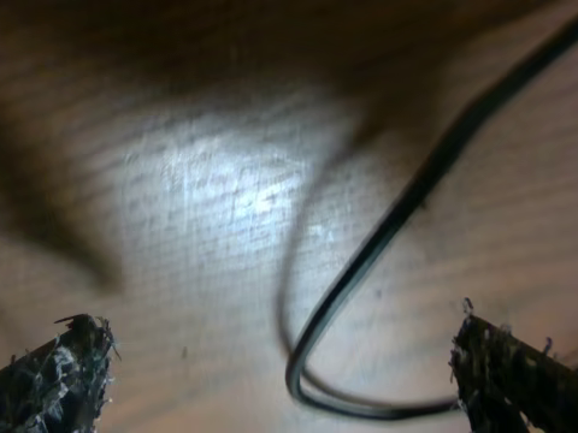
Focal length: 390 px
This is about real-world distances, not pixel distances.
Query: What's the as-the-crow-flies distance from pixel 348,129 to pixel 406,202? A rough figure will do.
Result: They're about 3 cm apart.
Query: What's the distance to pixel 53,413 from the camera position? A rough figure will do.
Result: Approximately 7 cm.
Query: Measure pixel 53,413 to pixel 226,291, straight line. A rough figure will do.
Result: ~5 cm
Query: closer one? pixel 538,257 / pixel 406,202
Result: Closer: pixel 406,202
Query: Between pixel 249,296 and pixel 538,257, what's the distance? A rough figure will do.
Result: Just about 9 cm.
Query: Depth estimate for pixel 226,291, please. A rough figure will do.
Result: 11 cm, roughly.
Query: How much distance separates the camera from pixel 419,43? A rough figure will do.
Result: It's roughly 8 cm from the lens.
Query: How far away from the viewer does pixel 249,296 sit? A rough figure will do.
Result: It's 12 cm away.
